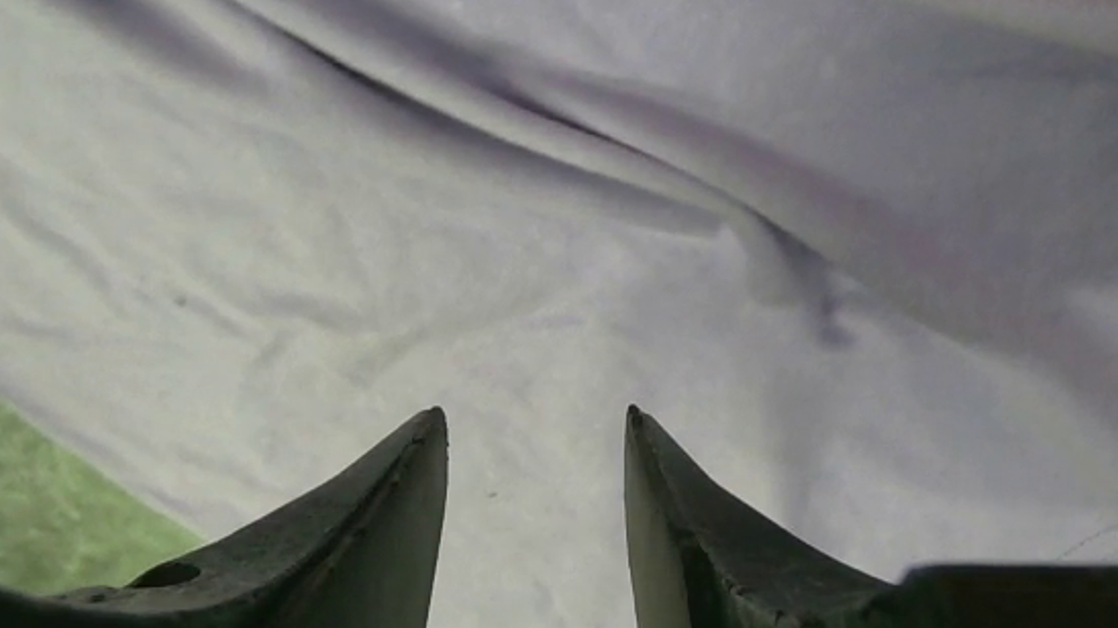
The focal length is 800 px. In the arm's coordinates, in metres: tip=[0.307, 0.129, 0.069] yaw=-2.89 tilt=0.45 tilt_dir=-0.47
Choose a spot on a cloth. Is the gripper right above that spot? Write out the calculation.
Cloth: at (782, 147)
Going straight down, the gripper lands at: (622, 284)
Offset right in the picture ≈ 0.033 m
Offset up in the picture ≈ 0.038 m
Picture right, in the arm's axes = (cos(yaw), sin(yaw)) = (cos(-2.89), sin(-2.89)) = (-0.969, -0.249)
Picture up, in the arm's axes = (-sin(yaw), cos(yaw)) = (0.249, -0.969)
Move = offset right × picture right + offset up × picture up = 0.033 × (-0.969, -0.249) + 0.038 × (0.249, -0.969) = (-0.023, -0.045) m
Target = tip + move = (0.307, 0.129) + (-0.023, -0.045) = (0.284, 0.084) m
Length of the move = √((-0.023)² + (-0.045)²) = 0.051 m
Lined up (within 0.02 m)? 0.051 ≥ 0.02, so no
